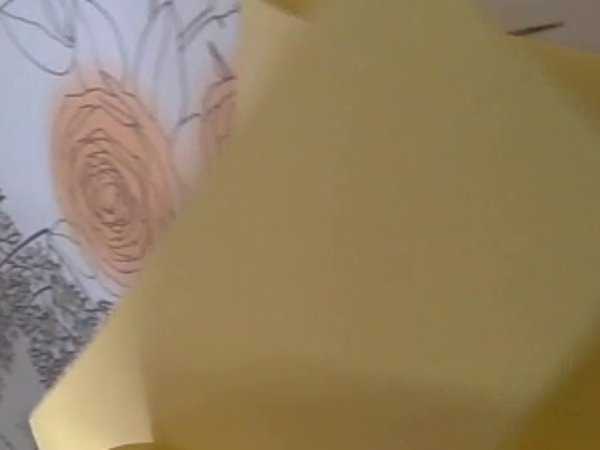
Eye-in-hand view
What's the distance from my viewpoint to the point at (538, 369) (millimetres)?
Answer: 66 mm
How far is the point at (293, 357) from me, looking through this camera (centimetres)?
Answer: 7.8 cm
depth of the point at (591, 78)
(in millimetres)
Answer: 72 mm
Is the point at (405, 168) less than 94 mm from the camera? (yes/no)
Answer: yes
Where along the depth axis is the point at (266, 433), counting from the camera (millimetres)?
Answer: 82 mm
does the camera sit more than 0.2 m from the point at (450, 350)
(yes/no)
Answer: no
